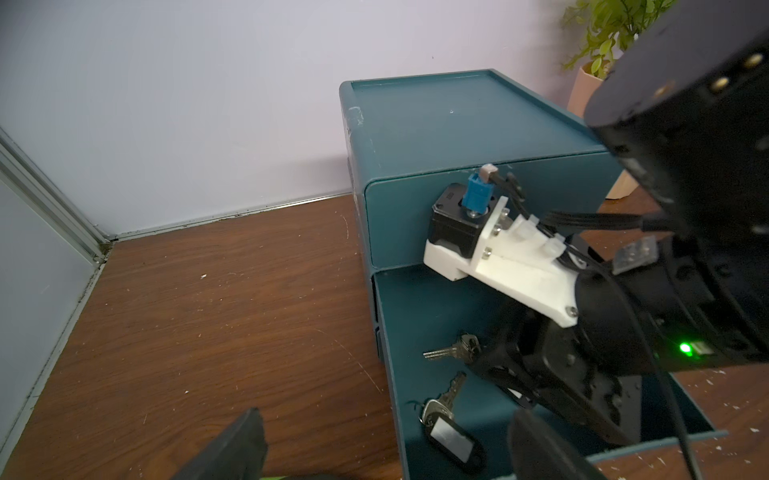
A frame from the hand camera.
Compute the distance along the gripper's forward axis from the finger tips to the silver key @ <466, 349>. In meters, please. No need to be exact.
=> Close to 0.12 m.
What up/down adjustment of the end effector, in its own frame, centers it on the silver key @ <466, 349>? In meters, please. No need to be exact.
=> Move the gripper 0.09 m down.
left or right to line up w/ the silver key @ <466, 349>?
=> right
